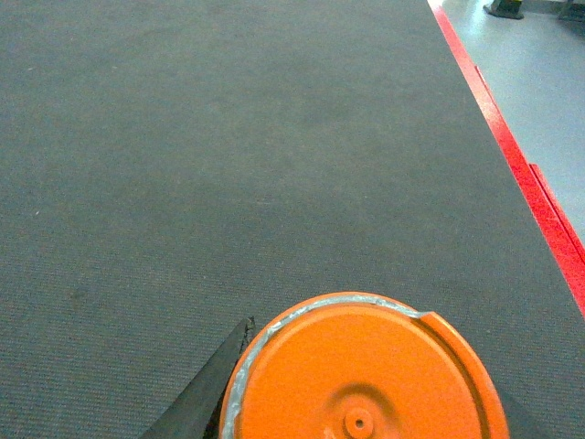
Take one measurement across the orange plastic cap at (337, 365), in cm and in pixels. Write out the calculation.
True size ≈ 4.5 cm
Endpoints: (236, 365), (483, 365)
Size in pixels = 483 - 236 = 247 px
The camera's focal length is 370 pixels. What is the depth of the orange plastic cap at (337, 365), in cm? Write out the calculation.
Distance from the camera = focal length · true size / size in pixels = 370 · 4.5 / 247 = 6.7 cm
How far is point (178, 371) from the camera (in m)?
0.23
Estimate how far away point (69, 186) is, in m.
0.34
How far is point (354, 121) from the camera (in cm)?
45.4
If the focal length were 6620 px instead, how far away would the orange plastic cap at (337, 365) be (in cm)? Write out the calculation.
Distance from the camera = focal length · true size / size in pixels = 6620 · 4.5 / 247 = 120.6 cm
